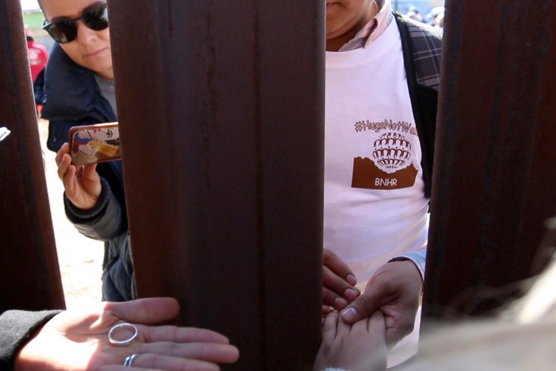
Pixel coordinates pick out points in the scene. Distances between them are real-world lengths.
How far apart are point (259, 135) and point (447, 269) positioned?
261 millimetres

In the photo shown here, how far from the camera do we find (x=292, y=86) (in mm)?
639

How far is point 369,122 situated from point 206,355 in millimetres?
701

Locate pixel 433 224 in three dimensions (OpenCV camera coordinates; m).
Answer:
(0.18, 0.04, 0.66)

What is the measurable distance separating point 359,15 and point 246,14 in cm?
69

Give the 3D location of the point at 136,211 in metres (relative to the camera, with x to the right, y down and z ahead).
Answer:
(-0.16, 0.03, 0.68)

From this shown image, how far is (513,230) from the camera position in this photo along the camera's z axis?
0.64 meters

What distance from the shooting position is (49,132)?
1690 millimetres

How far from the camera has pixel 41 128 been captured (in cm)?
723

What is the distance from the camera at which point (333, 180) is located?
1.21 metres

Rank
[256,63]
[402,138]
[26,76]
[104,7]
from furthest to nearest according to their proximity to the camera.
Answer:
1. [104,7]
2. [402,138]
3. [26,76]
4. [256,63]

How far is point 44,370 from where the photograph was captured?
73 cm

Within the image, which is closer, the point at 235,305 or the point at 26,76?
the point at 235,305

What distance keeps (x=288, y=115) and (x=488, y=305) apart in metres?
0.31

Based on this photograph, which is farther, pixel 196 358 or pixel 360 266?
pixel 360 266

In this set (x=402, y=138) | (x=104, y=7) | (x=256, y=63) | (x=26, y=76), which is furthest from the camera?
(x=104, y=7)

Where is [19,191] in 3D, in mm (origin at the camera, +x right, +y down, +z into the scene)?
(-387, 9, 879)

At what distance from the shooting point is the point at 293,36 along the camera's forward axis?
24.6 inches

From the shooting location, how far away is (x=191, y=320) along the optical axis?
679 mm

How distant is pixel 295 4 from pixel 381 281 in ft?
1.58

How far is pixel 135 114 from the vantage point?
64cm

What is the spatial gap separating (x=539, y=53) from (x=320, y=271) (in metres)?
0.34

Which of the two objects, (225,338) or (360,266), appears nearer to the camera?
(225,338)
